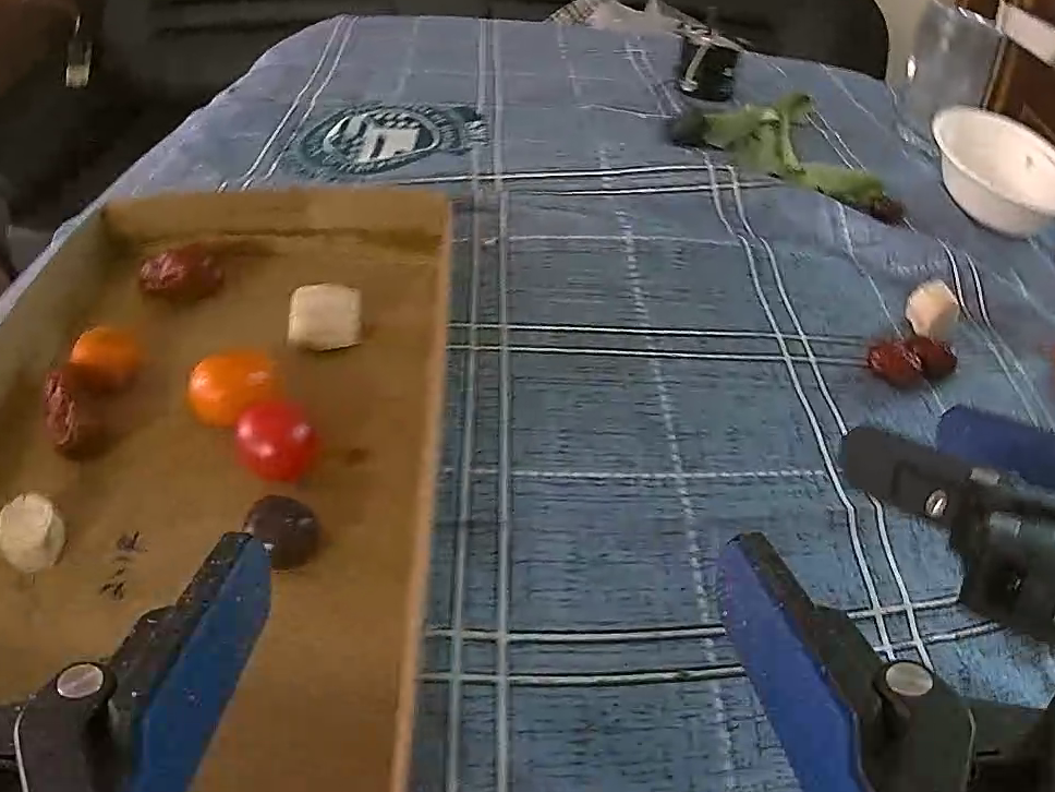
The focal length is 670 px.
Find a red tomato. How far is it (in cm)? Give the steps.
Location: (274, 438)
Opposite edges: (253, 403), (298, 481)
Apparent size = √((298 - 253)² + (481 - 403)²) = 90 px
Physical size ≈ 3.3 cm
Distance from the camera = focal length · physical size / apparent size = 670 · 3.3 / 90 = 24.6 cm
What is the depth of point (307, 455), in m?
0.234
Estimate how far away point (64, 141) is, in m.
1.167
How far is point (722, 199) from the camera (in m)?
0.408
